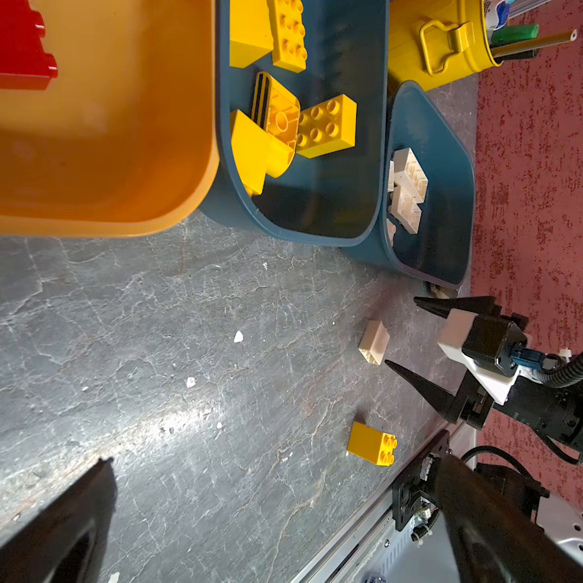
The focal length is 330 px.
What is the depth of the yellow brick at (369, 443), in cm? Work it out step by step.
Real size ≈ 4.8 cm
Endpoints: (350, 437), (392, 452)
Apparent size = √((392 − 350)² + (452 − 437)²) = 45 px
Distance = focal length × real size ÷ apparent size = 330 × 4.8 ÷ 45 = 35.2 cm
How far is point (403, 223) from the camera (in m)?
0.426
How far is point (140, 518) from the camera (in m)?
0.210
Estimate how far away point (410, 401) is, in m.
0.494
